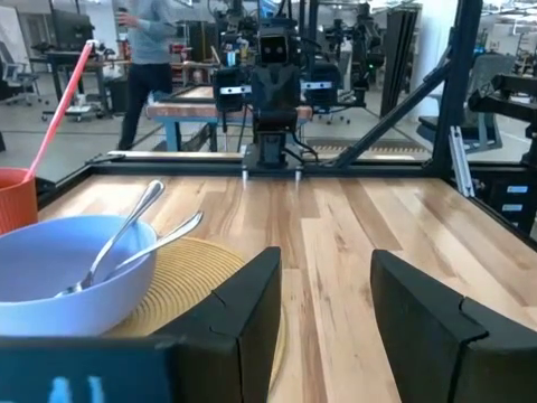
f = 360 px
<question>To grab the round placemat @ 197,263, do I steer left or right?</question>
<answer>left</answer>
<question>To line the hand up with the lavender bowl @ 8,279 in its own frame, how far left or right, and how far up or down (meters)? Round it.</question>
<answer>left by 0.28 m, down by 0.12 m</answer>
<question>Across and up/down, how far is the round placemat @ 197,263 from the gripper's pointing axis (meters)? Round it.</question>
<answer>left by 0.14 m, down by 0.17 m</answer>
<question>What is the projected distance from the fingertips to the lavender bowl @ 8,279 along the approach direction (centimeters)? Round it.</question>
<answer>19 cm</answer>
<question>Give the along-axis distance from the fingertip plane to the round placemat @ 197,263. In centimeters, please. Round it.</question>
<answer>30 cm</answer>
